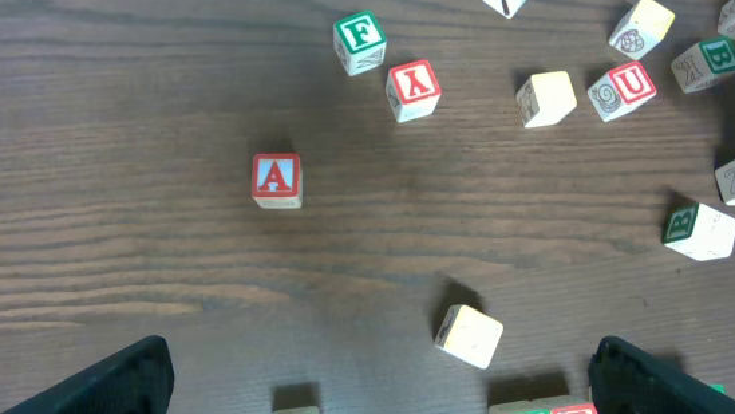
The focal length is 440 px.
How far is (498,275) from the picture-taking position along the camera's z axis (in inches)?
12.24

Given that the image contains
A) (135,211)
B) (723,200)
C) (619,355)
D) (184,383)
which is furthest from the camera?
(723,200)

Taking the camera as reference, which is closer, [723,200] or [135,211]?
[135,211]

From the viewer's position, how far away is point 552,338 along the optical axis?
30.3cm

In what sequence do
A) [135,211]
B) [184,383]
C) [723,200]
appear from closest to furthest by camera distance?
[184,383], [135,211], [723,200]

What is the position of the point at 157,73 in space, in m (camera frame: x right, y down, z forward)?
(-0.159, -0.101, 0.332)

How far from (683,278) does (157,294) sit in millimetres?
380

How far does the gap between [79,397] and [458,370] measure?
0.26 meters

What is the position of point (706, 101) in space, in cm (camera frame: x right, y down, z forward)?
(28.6, -8.9, 35.6)

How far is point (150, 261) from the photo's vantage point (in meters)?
0.30

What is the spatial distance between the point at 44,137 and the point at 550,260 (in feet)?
1.24

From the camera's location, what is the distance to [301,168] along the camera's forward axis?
32.1 cm

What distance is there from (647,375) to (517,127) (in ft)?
0.95

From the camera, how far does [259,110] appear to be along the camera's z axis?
12.97 inches

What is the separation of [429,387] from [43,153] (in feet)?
1.03

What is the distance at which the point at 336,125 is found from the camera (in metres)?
0.33

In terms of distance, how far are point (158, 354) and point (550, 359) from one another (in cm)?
28.0

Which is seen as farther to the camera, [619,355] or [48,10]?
[48,10]

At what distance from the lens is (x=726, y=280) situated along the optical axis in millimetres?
320

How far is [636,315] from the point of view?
310 millimetres

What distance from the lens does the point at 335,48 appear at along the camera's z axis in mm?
345

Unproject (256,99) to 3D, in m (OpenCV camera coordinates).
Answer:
(-0.084, -0.081, 0.331)
